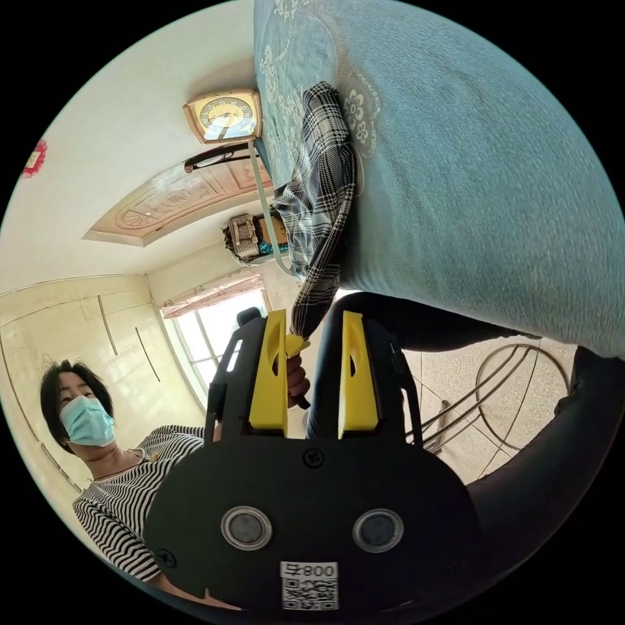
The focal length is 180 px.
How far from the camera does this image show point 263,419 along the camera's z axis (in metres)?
0.060

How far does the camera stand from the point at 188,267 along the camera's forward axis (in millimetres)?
2597

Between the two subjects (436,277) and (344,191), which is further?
(344,191)

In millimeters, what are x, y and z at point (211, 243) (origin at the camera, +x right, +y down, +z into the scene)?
(-1685, -1201, 2558)

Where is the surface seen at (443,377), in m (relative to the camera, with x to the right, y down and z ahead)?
(0.657, 0.309, 0.780)

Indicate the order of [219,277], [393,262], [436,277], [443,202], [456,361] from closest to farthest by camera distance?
[443,202] < [436,277] < [393,262] < [456,361] < [219,277]

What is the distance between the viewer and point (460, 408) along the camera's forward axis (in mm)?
669

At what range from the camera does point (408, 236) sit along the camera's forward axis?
0.093 meters

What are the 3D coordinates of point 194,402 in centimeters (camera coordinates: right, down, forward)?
(-261.9, 183.4, 321.8)

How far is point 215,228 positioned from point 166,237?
26.20 inches

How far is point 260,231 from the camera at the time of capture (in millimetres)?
2084

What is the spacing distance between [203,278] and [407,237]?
3298 mm

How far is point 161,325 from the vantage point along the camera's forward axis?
2824 millimetres

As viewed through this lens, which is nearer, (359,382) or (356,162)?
(359,382)

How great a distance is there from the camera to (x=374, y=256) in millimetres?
133

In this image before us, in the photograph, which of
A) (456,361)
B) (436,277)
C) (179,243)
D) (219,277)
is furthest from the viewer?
(219,277)

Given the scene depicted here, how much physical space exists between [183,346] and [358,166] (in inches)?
163.65

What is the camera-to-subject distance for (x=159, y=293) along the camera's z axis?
2.647 m

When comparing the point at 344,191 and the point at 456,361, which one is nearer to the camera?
the point at 344,191

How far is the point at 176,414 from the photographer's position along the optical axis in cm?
251.2

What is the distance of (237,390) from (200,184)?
185.3 cm

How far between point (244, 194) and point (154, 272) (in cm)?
240.8

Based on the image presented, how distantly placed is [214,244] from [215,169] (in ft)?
5.821
